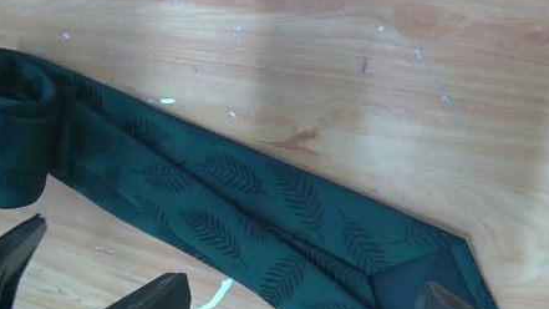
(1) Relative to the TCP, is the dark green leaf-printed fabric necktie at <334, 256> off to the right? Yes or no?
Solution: Yes.
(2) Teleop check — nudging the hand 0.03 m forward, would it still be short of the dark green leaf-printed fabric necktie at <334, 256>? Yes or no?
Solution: Yes.
